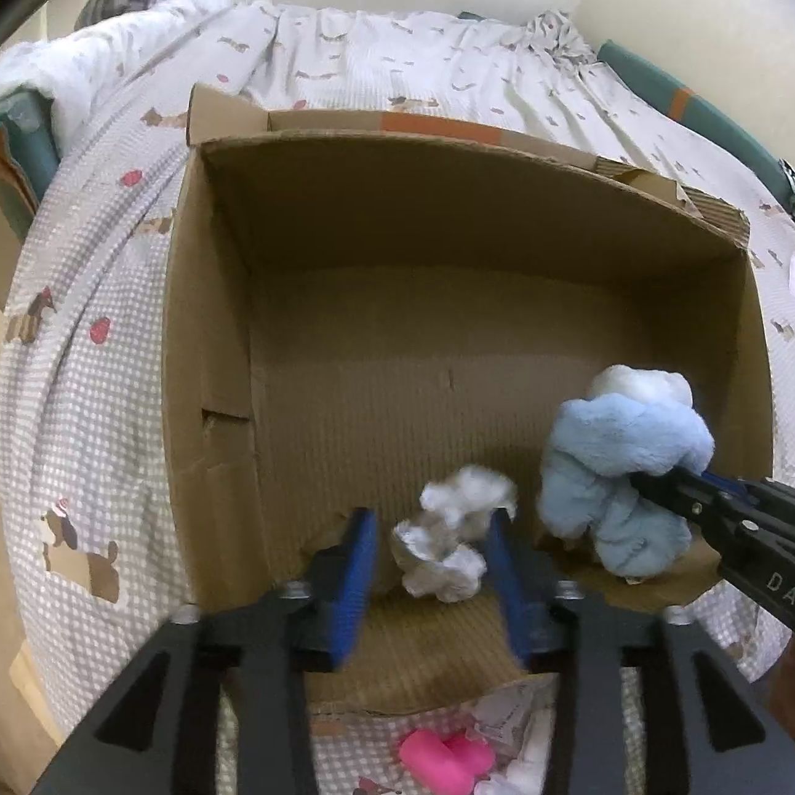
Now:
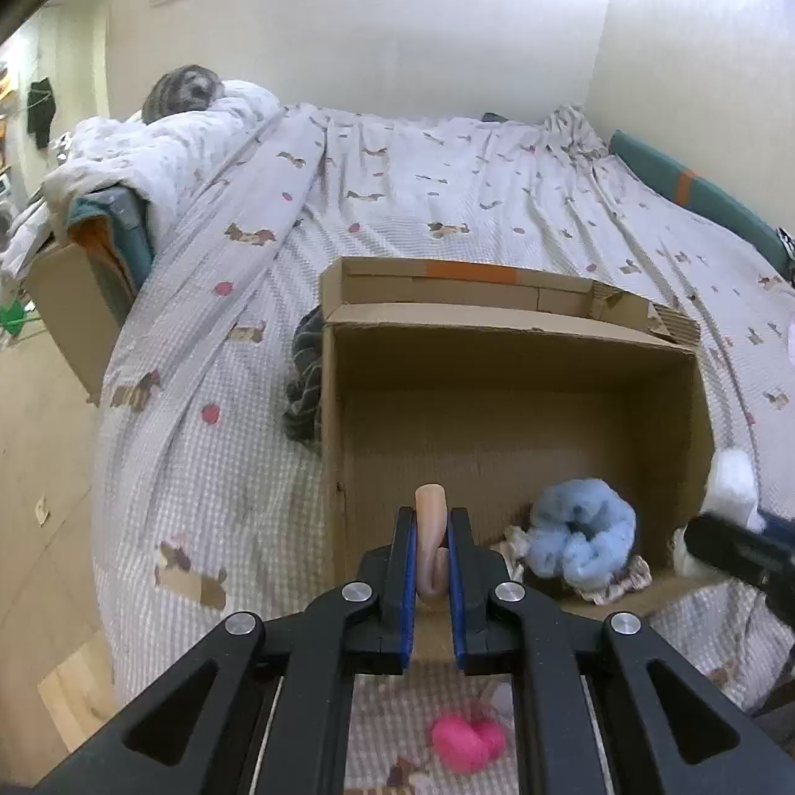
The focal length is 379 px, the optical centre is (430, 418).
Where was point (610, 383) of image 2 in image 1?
[631, 274]
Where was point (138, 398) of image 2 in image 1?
[28, 326]
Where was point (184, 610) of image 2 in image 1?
[79, 601]
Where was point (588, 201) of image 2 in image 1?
[575, 98]
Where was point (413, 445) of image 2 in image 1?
[353, 346]
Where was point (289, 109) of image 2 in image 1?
[239, 5]
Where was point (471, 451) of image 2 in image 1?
[440, 354]
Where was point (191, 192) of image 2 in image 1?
[110, 88]
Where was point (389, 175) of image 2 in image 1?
[347, 56]
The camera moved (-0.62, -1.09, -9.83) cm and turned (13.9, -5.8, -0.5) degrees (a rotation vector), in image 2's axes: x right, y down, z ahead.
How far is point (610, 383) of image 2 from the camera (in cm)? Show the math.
In image 1: (631, 274)
Lens distortion: too large to triangulate
Depth by eye ≈ 31.4 cm
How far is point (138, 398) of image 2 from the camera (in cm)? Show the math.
In image 1: (28, 326)
Lens distortion: too large to triangulate
Depth by eye ≈ 31.5 cm
